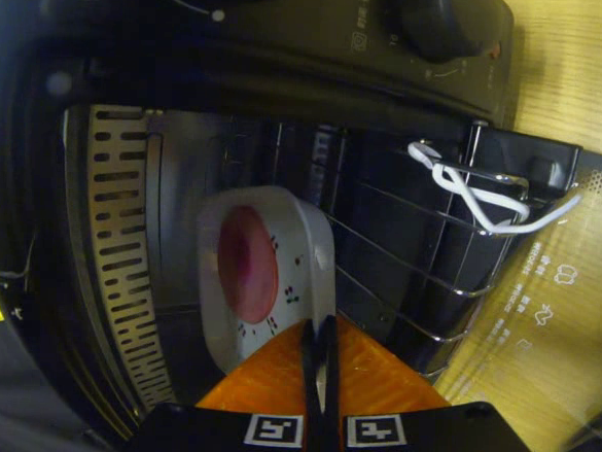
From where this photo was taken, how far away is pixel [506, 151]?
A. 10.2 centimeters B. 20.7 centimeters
A.
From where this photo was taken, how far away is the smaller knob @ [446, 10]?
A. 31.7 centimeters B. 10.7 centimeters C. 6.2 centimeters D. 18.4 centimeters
C.
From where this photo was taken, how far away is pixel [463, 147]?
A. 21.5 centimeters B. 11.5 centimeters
B.
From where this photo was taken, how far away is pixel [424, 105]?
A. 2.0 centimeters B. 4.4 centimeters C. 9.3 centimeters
C.
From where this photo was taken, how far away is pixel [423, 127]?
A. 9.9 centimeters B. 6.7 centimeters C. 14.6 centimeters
A.
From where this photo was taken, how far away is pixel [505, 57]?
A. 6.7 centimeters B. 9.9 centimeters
B.
